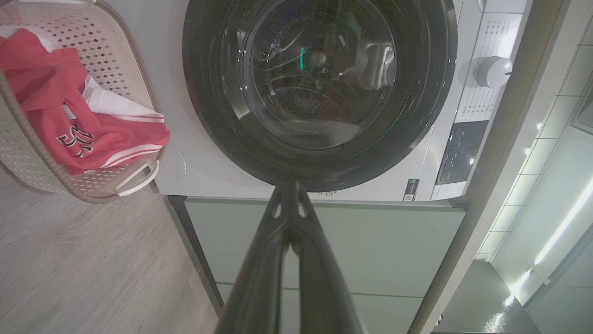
[request] For a two-finger grasp, how wide is the round dial?
[reply] around 6.1 cm
[request] What's the distance from my viewpoint to the round dial?
[reply] around 41.2 cm
